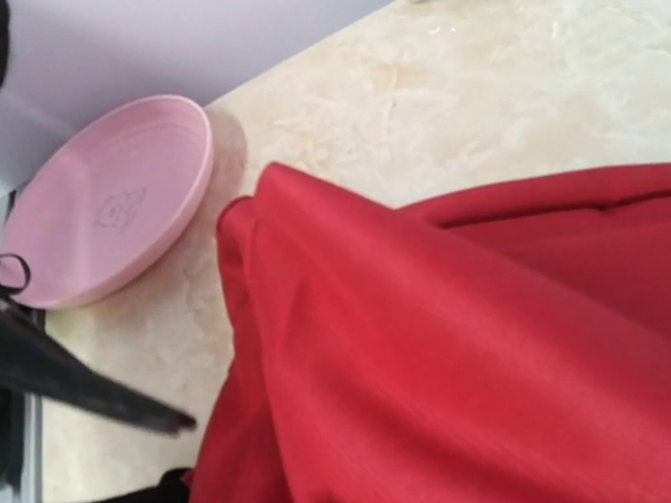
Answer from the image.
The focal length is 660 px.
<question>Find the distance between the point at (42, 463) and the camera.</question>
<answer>37.0 centimeters</answer>
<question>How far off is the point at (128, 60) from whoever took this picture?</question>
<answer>54.0 centimeters</answer>
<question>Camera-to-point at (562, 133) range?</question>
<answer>36.2 centimeters</answer>
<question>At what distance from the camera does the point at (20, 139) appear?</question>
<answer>56.1 centimeters</answer>
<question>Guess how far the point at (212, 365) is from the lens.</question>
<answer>36.4 centimeters</answer>
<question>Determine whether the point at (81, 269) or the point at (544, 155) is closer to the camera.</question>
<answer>the point at (544, 155)</answer>
